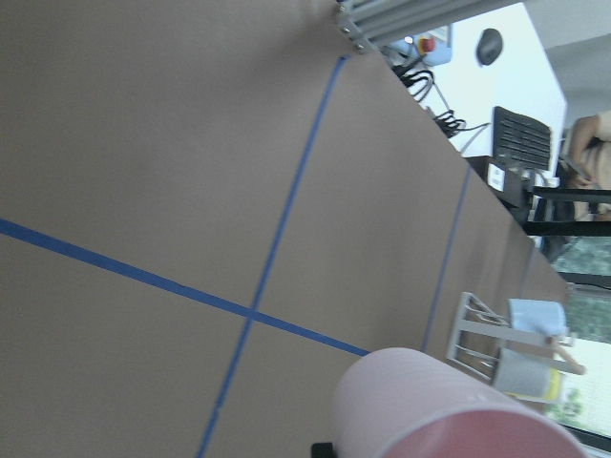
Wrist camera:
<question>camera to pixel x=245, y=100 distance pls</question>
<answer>It's about 47.1 cm away.</answer>
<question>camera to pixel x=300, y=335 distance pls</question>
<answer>It's about 54.0 cm away.</answer>
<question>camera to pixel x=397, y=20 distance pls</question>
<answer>It's about 52.3 cm away.</answer>
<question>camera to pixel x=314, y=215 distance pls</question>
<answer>It's about 55.1 cm away.</answer>
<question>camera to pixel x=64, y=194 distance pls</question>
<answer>It's about 34.8 cm away.</answer>
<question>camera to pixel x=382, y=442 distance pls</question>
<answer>It's about 15.3 cm away.</answer>
